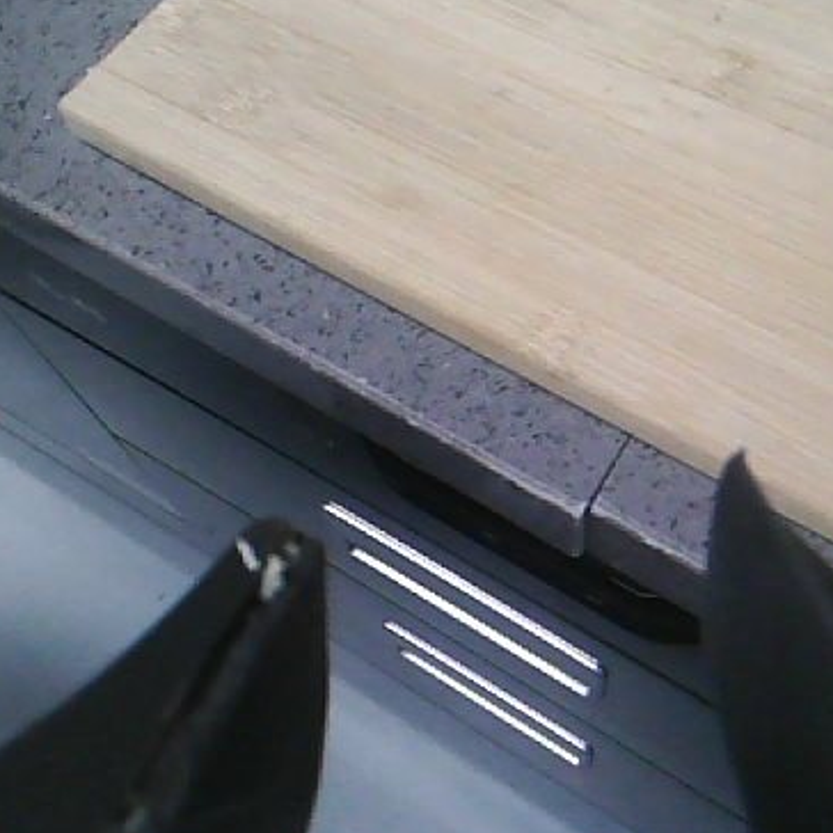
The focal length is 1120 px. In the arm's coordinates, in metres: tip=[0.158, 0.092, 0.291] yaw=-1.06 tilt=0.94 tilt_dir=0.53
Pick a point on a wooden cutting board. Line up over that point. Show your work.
Wooden cutting board: at (808, 156)
Spot straight below the gripper: (546, 830)
Error right in the picture ≈ 0.088 m
Error up in the picture ≈ 0.184 m
Picture right, in the arm's axes = (cos(yaw), sin(yaw)) = (cos(-1.06), sin(-1.06)) = (0.489, -0.872)
Picture up, in the arm's axes = (-sin(yaw), cos(yaw)) = (0.872, 0.489)
Move = error right · picture right + error up · picture up = 0.088 · (0.489, -0.872) + 0.184 · (0.872, 0.489) = (0.203, 0.013) m
Goal = tip + move = (0.158, 0.092) + (0.203, 0.013) = (0.361, 0.105) m
Distance to move = √(0.203² + 0.013²) = 0.203 m
Already lined up (within 0.02 m)? 0.203 ≥ 0.02, so no
